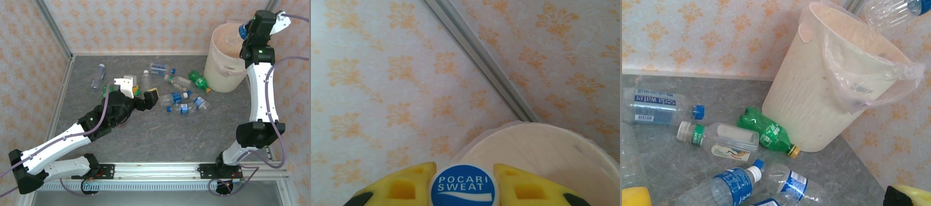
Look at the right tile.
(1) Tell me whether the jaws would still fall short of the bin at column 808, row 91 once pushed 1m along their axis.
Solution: No.
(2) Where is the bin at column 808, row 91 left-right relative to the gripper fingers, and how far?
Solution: The arm's lateral step to align the jaws with the bin at column 808, row 91 is 0.091m to the right.
